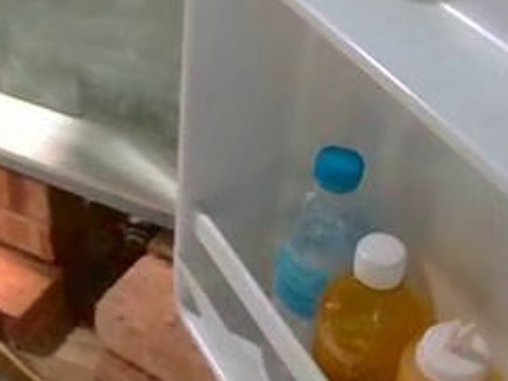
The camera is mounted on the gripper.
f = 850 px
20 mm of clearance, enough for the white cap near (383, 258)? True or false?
False.
